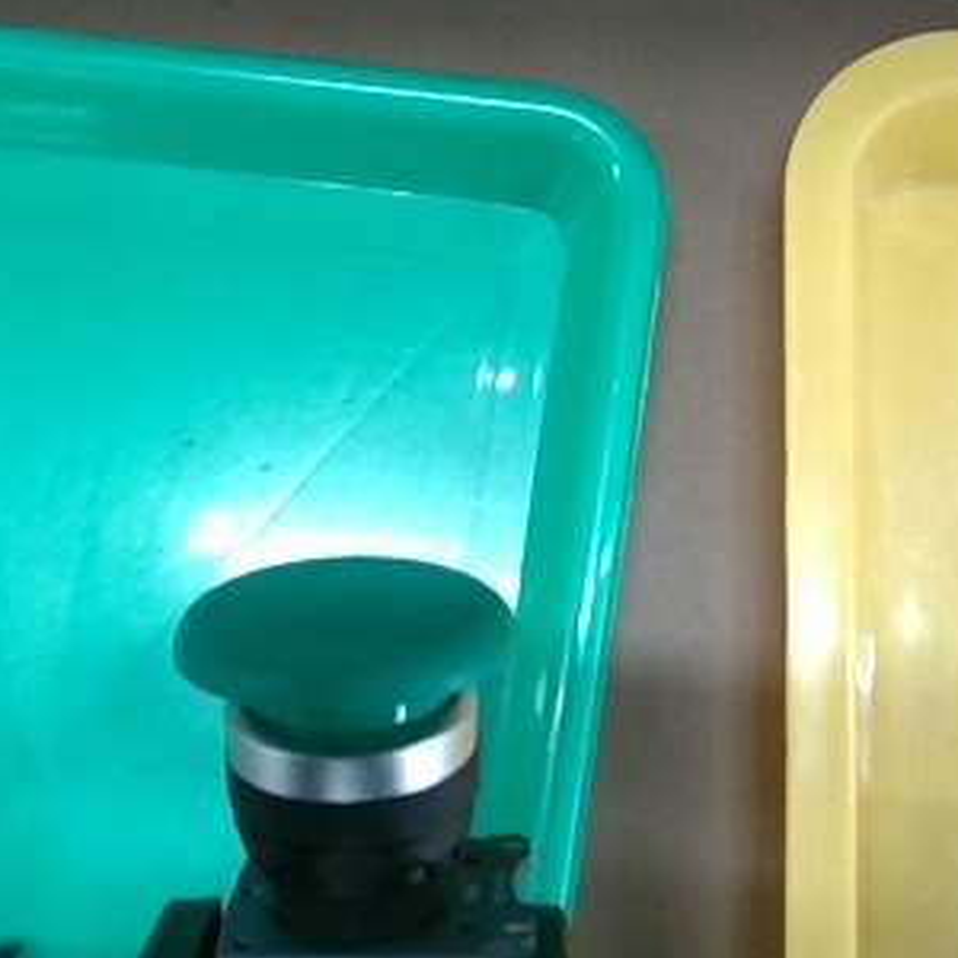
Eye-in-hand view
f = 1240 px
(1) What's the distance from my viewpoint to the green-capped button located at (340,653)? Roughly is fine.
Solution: ~0.13 m
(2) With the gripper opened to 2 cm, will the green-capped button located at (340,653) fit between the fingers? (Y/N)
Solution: N
